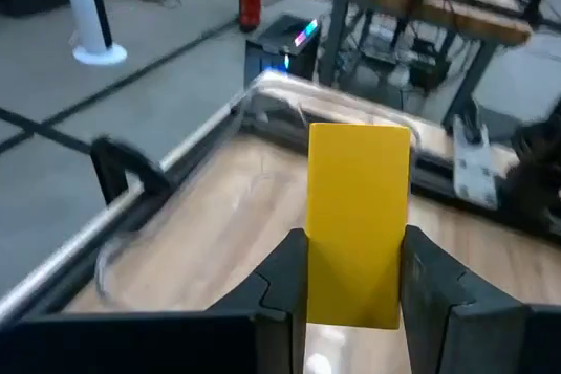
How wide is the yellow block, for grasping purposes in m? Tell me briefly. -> I'd say 0.028 meters.
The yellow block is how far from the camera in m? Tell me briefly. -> That's 0.097 meters.
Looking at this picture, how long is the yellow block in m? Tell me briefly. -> Estimated 0.058 meters.
